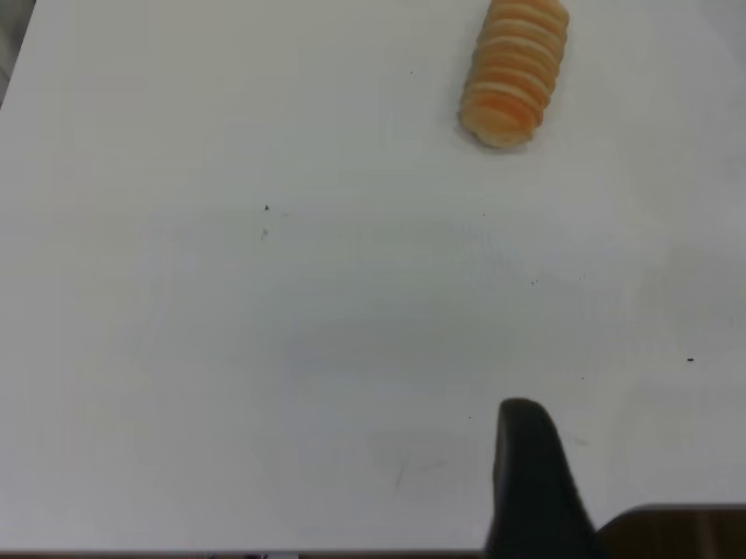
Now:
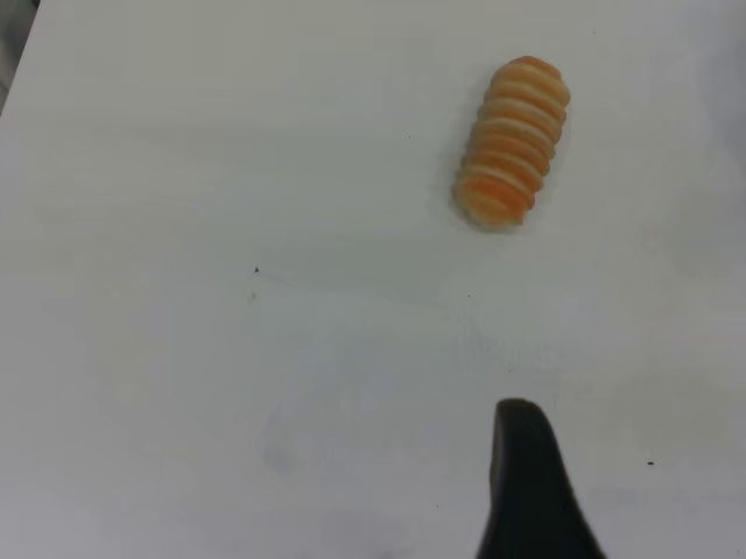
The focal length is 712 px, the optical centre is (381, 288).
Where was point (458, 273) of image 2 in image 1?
[471, 194]
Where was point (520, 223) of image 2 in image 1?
[530, 139]
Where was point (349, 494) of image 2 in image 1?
[376, 411]
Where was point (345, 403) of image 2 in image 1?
[366, 325]
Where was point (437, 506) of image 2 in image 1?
[468, 416]
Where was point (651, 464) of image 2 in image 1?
[690, 360]
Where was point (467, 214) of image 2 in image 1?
[476, 139]
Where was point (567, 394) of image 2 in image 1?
[593, 300]
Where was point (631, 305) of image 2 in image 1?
[652, 211]
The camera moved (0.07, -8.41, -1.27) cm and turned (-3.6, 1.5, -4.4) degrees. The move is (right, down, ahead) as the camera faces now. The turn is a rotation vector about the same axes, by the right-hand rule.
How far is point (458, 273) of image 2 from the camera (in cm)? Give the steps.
In image 1: (471, 194)
Lens distortion: small
Corrected for the turn = (471, 194) rotated by (3.6, -1.5, 4.4) degrees = (462, 155)
Shift in y = 155 - 273 = -118 px
Pixels from centre = 155 - 288 = -133 px
Depth = (focal length * move down - pixels from centre * move ahead) / shift = (712 * (-8.41) - (-133) * (-1.27)) / (-118) = (-5987.92 - 168.91) / (-118) = -6156.83 / (-118) = 52.2 cm
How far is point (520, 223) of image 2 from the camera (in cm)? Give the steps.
In image 1: (530, 139)
Lens distortion: small
Corrected for the turn = (530, 139) rotated by (3.6, -1.5, 4.4) degrees = (526, 104)
Shift in y = 104 - 223 = -119 px
Pixels from centre = 104 - 288 = -184 px
Depth = (focal length * move down - pixels from centre * move ahead) / shift = (712 * (-8.41) - (-184) * (-1.27)) / (-119) = (-5987.92 - 233.68) / (-119) = -6221.6 / (-119) = 52.3 cm
